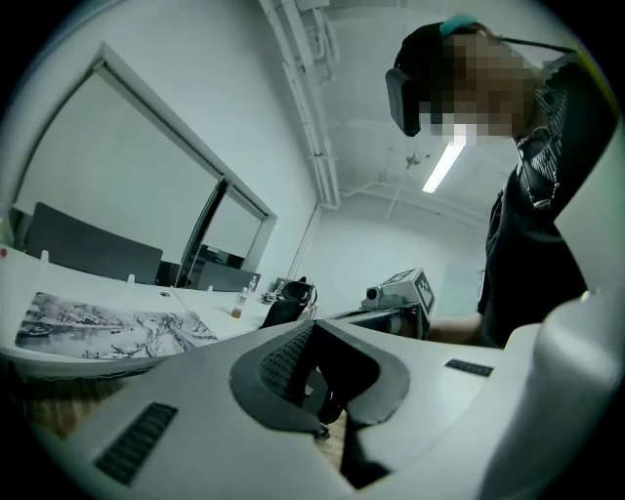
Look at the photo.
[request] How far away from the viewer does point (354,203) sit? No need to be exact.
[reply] 312 centimetres.
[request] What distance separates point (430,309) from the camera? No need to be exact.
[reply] 18 centimetres.
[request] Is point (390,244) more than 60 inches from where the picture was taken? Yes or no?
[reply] Yes.
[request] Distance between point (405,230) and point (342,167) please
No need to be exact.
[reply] 187 centimetres.
